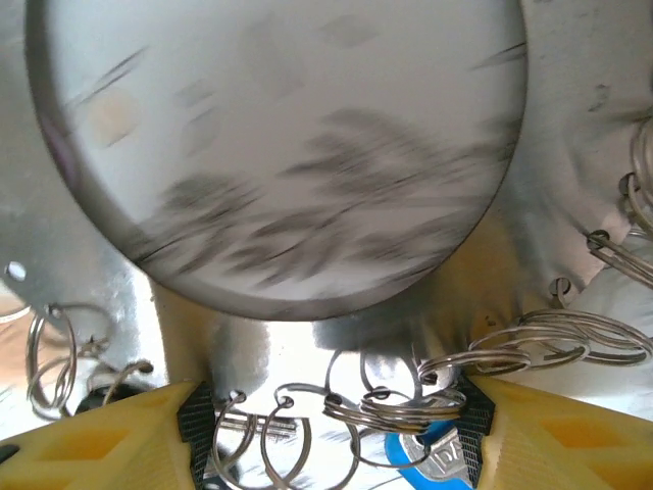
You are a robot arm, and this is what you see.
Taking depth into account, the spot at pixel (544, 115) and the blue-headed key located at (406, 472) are 0.09 m apart.
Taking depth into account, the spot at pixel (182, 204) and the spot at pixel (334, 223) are 0.03 m apart.
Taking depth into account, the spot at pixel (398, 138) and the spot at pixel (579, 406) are 0.06 m apart.
